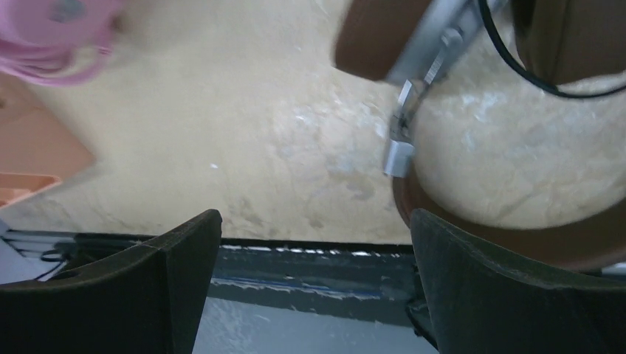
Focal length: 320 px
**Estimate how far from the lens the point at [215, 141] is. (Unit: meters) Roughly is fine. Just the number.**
0.27

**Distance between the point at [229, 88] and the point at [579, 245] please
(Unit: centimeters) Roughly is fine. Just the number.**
26

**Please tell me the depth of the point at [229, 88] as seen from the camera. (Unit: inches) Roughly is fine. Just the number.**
9

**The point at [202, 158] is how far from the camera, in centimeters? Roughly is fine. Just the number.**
29

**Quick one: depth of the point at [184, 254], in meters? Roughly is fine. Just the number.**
0.11

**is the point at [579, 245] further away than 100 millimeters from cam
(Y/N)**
Y

